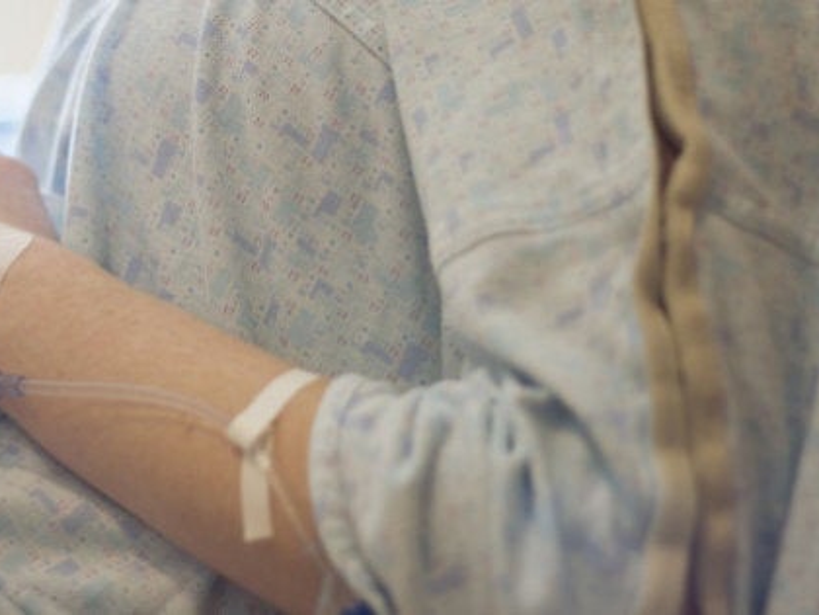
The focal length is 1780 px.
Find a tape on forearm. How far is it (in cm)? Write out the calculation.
Location: (260, 450)
Edge pixels: (244, 539), (275, 377)
Size in pixels = √((275 - 244)² + (539 - 377)²) = 165 px
Real size ≈ 6.8 cm
Distance from the camera = focal length · real size / size in pixels = 1780 · 6.8 / 165 = 73.4 cm
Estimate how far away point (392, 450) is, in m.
0.711
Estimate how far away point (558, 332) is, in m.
0.707
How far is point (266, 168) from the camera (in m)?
0.833
